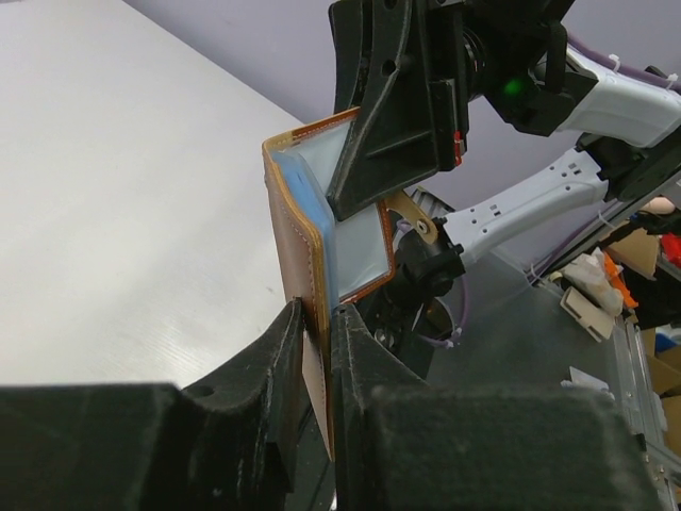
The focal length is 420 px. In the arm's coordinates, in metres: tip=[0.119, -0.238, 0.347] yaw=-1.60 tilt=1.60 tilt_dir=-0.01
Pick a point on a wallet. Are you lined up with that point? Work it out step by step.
Wallet: pixel (322, 250)
Where the gripper would land, going straight down: (325, 313)
Error right in the picture: about -0.011 m
Error up in the picture: about 0.006 m
Picture right, in the arm's axes = (cos(yaw), sin(yaw)) = (cos(-1.60), sin(-1.60)) = (-0.029, -1.000)
Picture up, in the arm's axes = (-sin(yaw), cos(yaw)) = (1.000, -0.029)
Move = error right * picture right + error up * picture up = -0.011 * (-0.029, -1.000) + 0.006 * (1.000, -0.029) = (0.006, 0.011) m
Goal = tip + move = (0.119, -0.238) + (0.006, 0.011) = (0.125, -0.227) m
Length of the move = sqrt(0.006^2 + 0.011^2) = 0.013 m
Lined up (within 0.02 m)? 0.013 < 0.02, so yes
